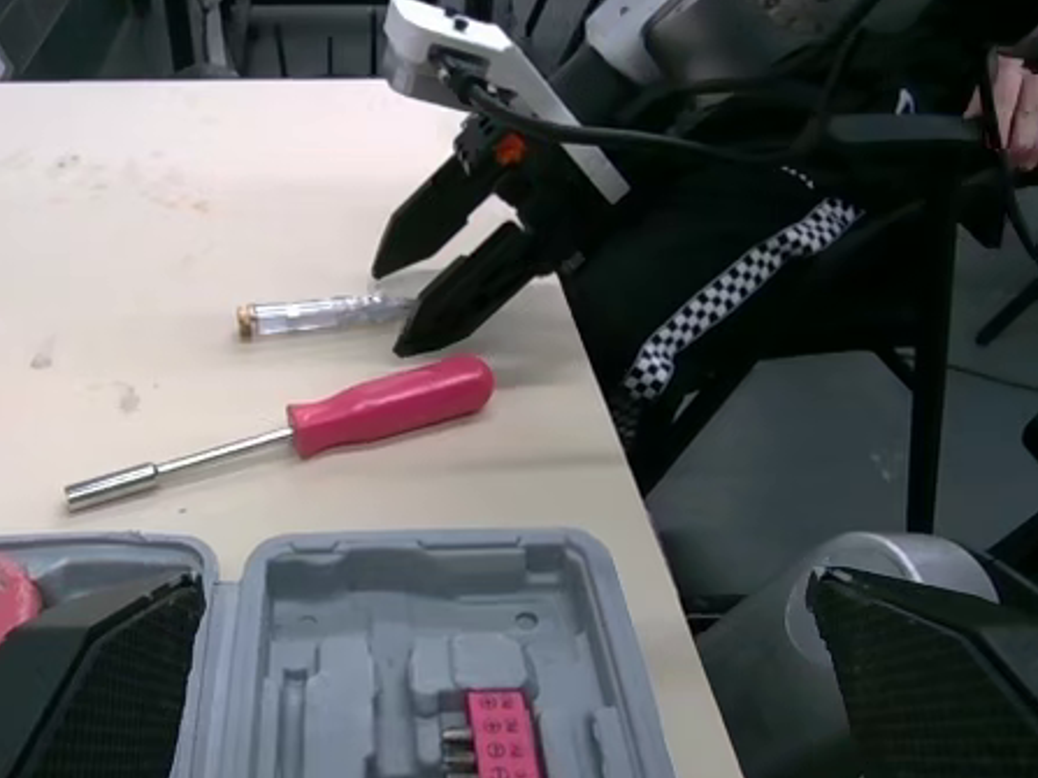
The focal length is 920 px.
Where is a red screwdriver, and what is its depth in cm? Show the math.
Pixel: (377, 409)
Edges: (65, 498), (494, 376)
Span in the image = sqrt((494 - 65)**2 + (498 - 376)**2) = 446 px
True span ~ 17.0 cm
Distance from the camera = focal length * true span / span in the image = 920 * 17.0 / 446 = 35.1 cm
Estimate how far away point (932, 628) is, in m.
0.079
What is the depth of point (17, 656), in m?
0.073
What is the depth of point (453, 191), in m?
0.411
